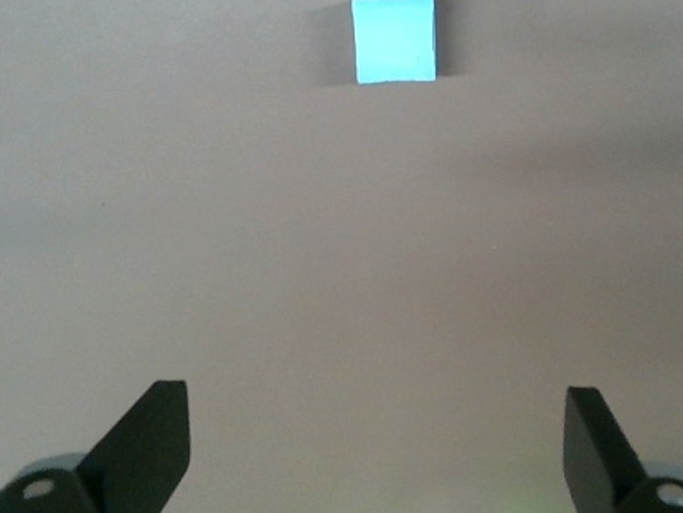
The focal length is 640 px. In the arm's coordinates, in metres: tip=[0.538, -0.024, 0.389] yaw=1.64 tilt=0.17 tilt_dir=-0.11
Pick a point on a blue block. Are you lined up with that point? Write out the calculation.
Blue block: at (391, 27)
Going straight down, the gripper lands at: (418, 137)
Error right in the image ≈ -0.016 m
Error up in the image ≈ 0.092 m
Image right, in the arm's axes = (cos(yaw), sin(yaw)) = (cos(1.64), sin(1.64)) = (-0.069, 0.998)
Image up, in the arm's axes = (-sin(yaw), cos(yaw)) = (-0.998, -0.069)
Move = error right · image right + error up · image up = -0.016 · (-0.069, 0.998) + 0.092 · (-0.998, -0.069) = (-0.091, -0.022) m
Target = tip + move = (0.538, -0.024) + (-0.091, -0.022) = (0.447, -0.046) m
Distance to move = √((-0.091)² + (-0.022)²) = 0.094 m
Lined up (within 0.02 m)? 0.094 ≥ 0.02, so no
